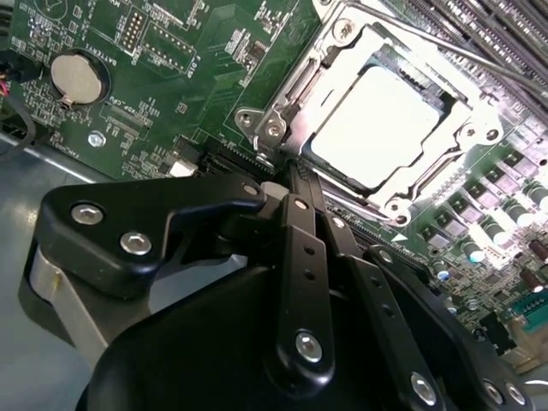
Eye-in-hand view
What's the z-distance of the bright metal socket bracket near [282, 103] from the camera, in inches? Roughly 5 inches
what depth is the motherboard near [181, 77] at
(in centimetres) Roughly 14 centimetres
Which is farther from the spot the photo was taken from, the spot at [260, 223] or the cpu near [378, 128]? The cpu near [378, 128]
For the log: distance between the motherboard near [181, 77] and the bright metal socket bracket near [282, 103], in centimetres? Roughly 4 centimetres
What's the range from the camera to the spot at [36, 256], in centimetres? Roughly 8 centimetres
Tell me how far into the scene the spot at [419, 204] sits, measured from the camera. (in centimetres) Roughly 17 centimetres
